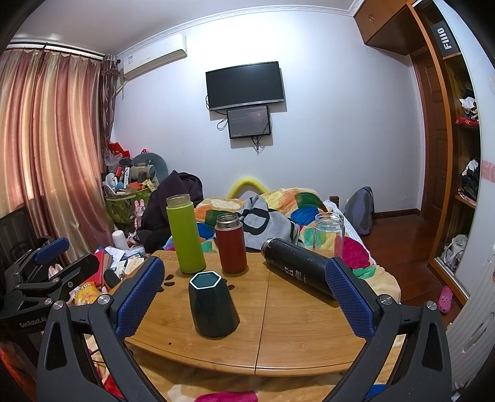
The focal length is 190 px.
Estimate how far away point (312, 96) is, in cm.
156.3
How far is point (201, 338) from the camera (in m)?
0.236
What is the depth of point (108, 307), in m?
0.060
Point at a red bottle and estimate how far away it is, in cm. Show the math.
Pixel: (229, 231)
Edges: (216, 244), (244, 241)
Size in the image = √((244 − 216)² + (244 − 241)²) = 28 px
Physical size ≈ 6.1 cm
Distance from the camera = focal length × physical size / size in the image = 190 × 6.1 / 28 = 41.4 cm
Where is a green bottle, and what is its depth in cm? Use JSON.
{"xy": [181, 216], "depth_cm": 39.1}
